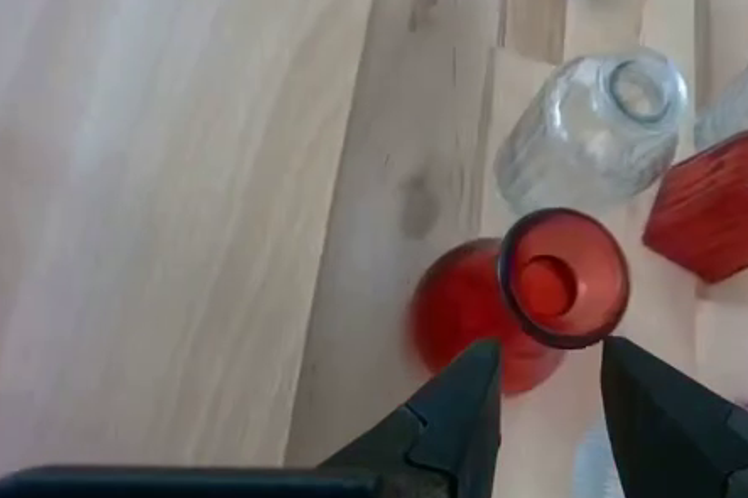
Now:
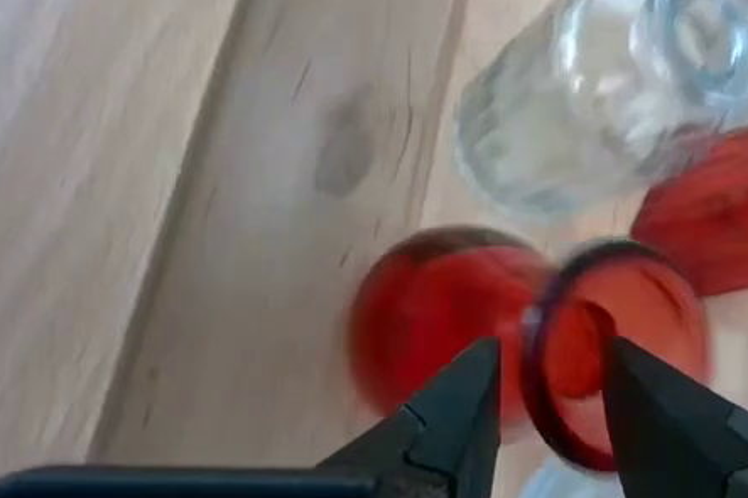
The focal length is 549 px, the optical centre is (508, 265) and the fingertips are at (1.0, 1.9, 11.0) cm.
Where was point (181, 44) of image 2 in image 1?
[319, 157]
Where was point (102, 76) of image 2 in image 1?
[278, 186]
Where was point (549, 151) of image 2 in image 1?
[555, 183]
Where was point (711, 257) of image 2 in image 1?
[706, 247]
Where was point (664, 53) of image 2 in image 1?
[614, 108]
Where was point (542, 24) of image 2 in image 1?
[539, 101]
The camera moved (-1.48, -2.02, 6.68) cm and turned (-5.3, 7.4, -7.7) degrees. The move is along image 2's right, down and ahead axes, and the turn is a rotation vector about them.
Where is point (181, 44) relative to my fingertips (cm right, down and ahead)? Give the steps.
Match in image 1: (319, 157)
Lens distortion: small
Without the rotation = (319, 157) rotated by (5.3, -7.4, 7.7) degrees = (251, 64)
Disparity in x = 251 - 181 = 70 px
Pixels from centre = 251 - 508 = -257 px
Depth = (focal length × move right - pixels from centre × move ahead) / disparity = (549 × (-1.48) - (-257) × 6.68) / 70 = (-812.52 - (-1716.76)) / 70 = 904.24 / 70 = 12.9 cm
Right of the camera ≈ -7.8 cm
Down from the camera ≈ -5.3 cm
From the fingertips = (right, down, depth) - fingertips = (-7.8, -5.3, 12.9) - (1.0, 1.9, 11.0) = (-8.8, -7.2, 1.9) cm
Between the fingers? no
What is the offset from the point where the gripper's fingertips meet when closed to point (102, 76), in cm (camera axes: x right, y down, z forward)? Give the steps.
Match in image 1: (278, 186)
Lens distortion: small
Without the rotation = (278, 186) rotated by (5.3, -7.4, 7.7) degrees = (201, 88)
Disparity in x = 201 - 102 = 99 px
Pixels from centre = 201 - 508 = -307 px
Depth = (focal length × move right - pixels from centre × move ahead) / disparity = (549 × (-1.48) - (-307) × 6.68) / 99 = (-812.52 - (-2050.76)) / 99 = 1238.24 / 99 = 12.5 cm
Right of the camera ≈ -9.4 cm
Down from the camera ≈ -4.4 cm
From the fingertips = (right, down, depth) - fingertips = (-9.4, -4.4, 12.5) - (1.0, 1.9, 11.0) = (-10.4, -6.3, 1.5) cm
Between the fingers? no
